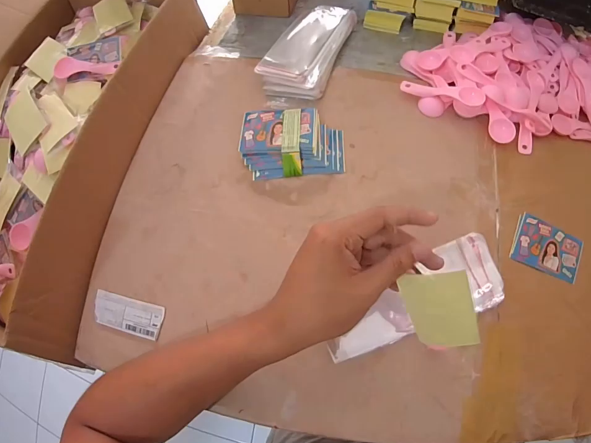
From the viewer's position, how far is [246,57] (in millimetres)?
530

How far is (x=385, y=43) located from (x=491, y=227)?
0.329 meters

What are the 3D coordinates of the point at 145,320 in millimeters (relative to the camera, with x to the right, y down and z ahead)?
(-169, 110, 391)

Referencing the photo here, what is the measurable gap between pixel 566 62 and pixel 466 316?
0.444 metres

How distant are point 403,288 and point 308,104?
275 millimetres

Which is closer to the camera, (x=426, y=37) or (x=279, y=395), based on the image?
(x=279, y=395)

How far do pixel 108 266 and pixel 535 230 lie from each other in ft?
1.678

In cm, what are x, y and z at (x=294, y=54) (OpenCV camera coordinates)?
(-0.8, -22.6, 48.8)

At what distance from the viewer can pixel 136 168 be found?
1.520 ft

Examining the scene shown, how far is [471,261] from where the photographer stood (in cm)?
37.5

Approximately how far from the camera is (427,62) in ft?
1.578

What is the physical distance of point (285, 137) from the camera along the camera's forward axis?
0.440m

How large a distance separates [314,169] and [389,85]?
169mm

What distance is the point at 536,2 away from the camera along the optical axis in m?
0.384

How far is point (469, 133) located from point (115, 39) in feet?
1.749

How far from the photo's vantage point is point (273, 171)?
0.440m

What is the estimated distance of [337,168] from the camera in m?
0.436

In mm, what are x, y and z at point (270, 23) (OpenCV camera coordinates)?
(-54, -322, 571)

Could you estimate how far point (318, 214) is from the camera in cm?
42.4
